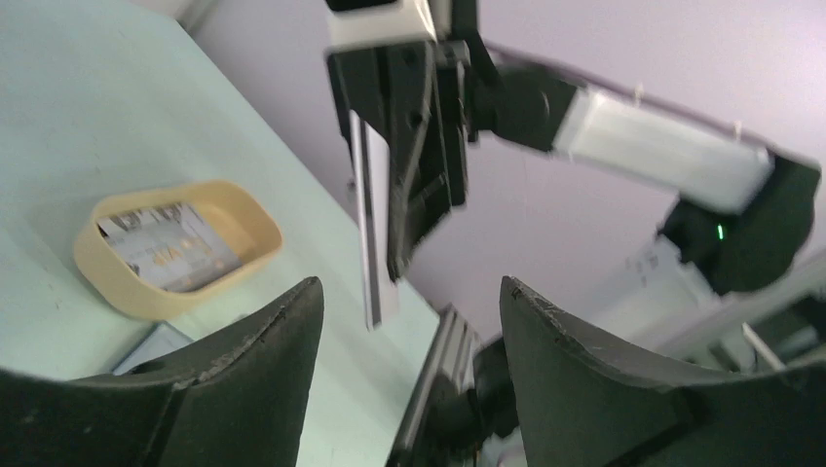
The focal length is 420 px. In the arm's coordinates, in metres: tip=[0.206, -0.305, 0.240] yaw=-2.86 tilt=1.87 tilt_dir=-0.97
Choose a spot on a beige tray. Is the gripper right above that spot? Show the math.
Beige tray: pixel (233, 213)
Spot straight below the gripper: below the picture
Offset right in the picture ≈ -0.072 m
Offset up in the picture ≈ 0.305 m
Picture right, in the arm's axes = (cos(yaw), sin(yaw)) = (cos(-2.86), sin(-2.86)) = (-0.961, -0.278)
Picture up, in the arm's axes = (-sin(yaw), cos(yaw)) = (0.278, -0.961)
Move = offset right * picture right + offset up * picture up = -0.072 * (-0.961, -0.278) + 0.305 * (0.278, -0.961) = (0.154, -0.273) m
Goal = tip + move = (0.206, -0.305) + (0.154, -0.273) = (0.360, -0.578) m
Distance to move = sqrt(0.154^2 + (-0.273)^2) = 0.313 m
Lined up (within 0.02 m)? 0.313 >= 0.02, so no
